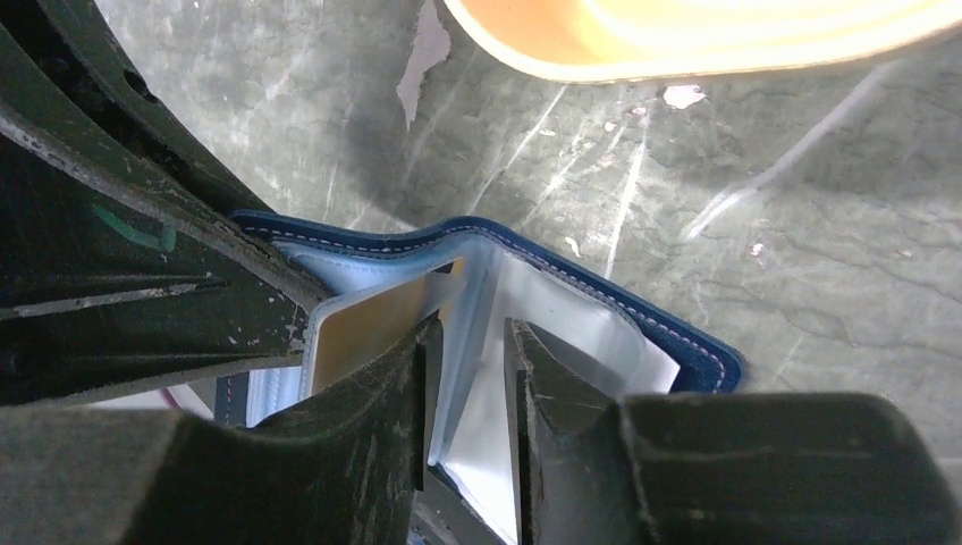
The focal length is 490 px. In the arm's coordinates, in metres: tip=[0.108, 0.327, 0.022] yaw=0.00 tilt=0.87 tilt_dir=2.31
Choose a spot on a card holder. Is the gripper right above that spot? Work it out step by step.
Card holder: pixel (462, 267)
Spot straight below the gripper: (483, 326)
Offset right in the picture ≈ -0.003 m
Offset up in the picture ≈ 0.020 m
Picture right, in the arm's axes = (cos(yaw), sin(yaw)) = (cos(0.00), sin(0.00)) = (1.000, 0.000)
Picture up, in the arm's axes = (-sin(yaw), cos(yaw)) = (0.000, 1.000)
Move = offset right × picture right + offset up × picture up = -0.003 × (1.000, 0.000) + 0.020 × (0.000, 1.000) = (-0.003, 0.020) m
New position = tip + move = (0.108, 0.327) + (-0.003, 0.020) = (0.105, 0.347) m
Distance to move = √((-0.003)² + 0.020²) = 0.02022 m
Lined up (within 0.02 m)? 0.02022 ≥ 0.02, so no
